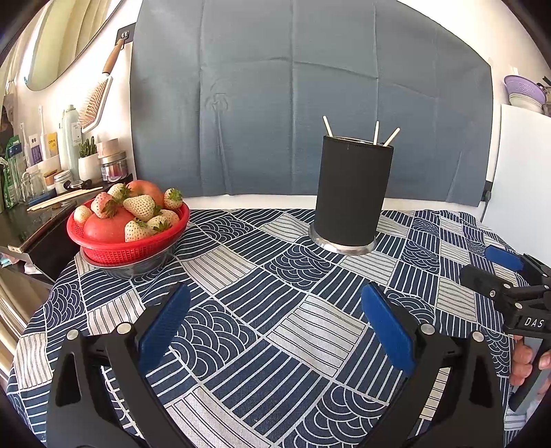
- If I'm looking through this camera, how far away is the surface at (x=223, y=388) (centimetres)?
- 12.5 centimetres
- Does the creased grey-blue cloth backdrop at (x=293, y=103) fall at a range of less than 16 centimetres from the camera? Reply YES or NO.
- NO
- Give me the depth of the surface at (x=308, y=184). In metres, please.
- 0.485 metres
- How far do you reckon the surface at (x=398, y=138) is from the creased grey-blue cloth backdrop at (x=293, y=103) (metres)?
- 0.279 metres
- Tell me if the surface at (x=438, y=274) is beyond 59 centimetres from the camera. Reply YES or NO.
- NO
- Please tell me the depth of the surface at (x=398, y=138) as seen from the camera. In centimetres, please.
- 43.5 centimetres
